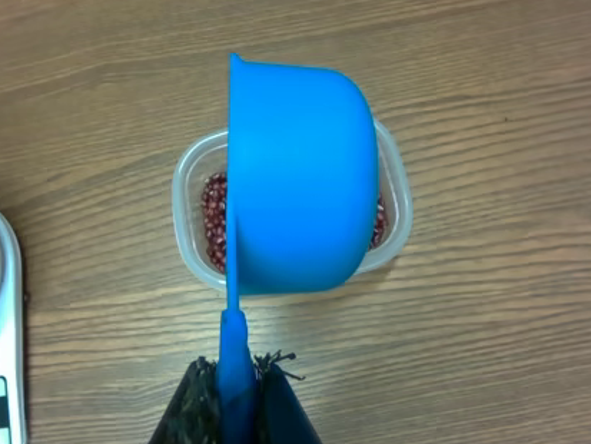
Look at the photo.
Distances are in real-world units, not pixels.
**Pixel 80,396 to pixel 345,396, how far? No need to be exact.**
~21 centimeters

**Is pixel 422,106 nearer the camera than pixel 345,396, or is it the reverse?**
pixel 345,396

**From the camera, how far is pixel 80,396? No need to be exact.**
~35 centimeters

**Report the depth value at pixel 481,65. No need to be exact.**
~42 centimeters

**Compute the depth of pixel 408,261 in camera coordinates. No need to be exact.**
~38 centimeters

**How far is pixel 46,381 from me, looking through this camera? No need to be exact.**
~36 centimeters

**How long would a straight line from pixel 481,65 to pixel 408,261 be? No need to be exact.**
~19 centimeters

